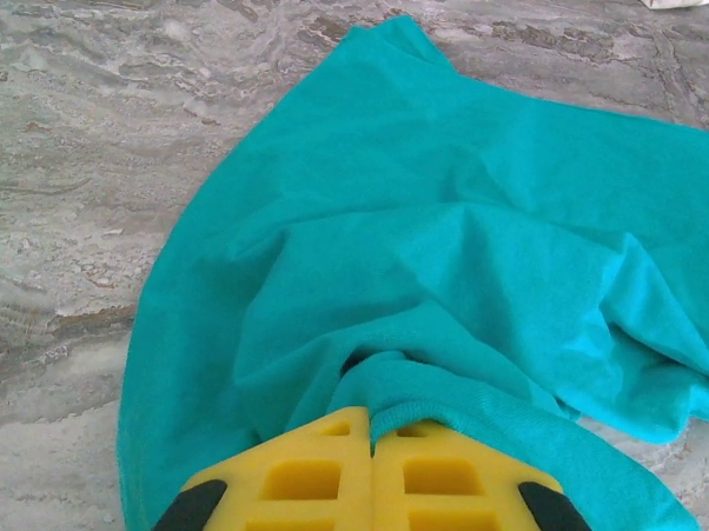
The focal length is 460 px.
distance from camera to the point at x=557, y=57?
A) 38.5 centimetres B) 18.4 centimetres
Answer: A
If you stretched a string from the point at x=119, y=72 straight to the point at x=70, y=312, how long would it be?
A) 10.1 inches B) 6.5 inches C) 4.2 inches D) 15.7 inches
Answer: B
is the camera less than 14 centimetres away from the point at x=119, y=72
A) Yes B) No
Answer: B
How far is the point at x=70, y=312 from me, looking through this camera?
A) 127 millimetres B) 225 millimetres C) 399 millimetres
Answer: B
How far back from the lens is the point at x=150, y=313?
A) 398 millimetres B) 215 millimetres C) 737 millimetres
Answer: B
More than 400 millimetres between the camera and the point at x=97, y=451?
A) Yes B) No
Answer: B
